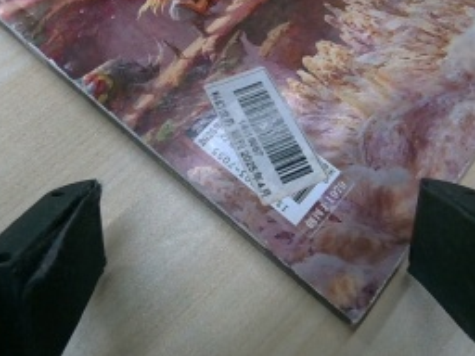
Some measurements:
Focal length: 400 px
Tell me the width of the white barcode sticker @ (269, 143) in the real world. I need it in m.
That'd be about 0.019 meters.

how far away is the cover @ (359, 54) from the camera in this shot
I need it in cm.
I'd say 12.5 centimeters.

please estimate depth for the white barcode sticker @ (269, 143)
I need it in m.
Somewhere near 0.111 meters.

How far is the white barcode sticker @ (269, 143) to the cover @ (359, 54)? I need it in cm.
Roughly 4.3 centimeters in a straight line.

